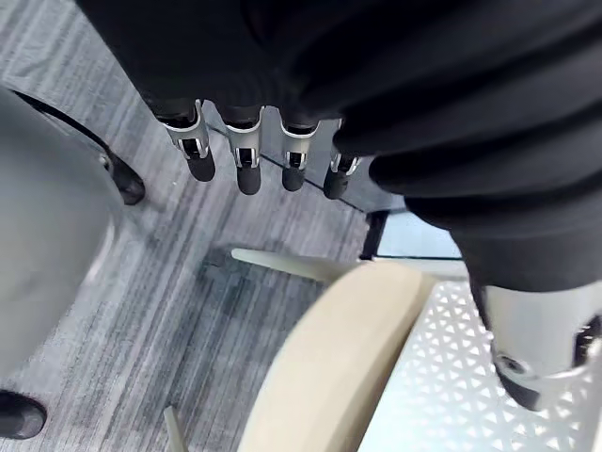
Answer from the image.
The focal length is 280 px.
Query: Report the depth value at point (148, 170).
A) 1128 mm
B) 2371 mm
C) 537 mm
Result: C
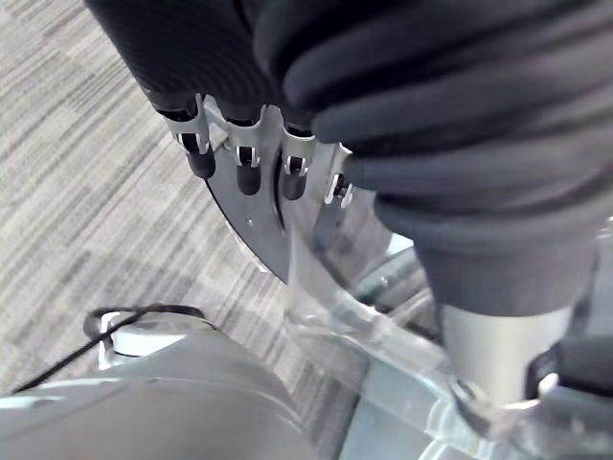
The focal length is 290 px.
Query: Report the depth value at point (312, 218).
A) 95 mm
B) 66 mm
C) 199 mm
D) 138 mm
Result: C
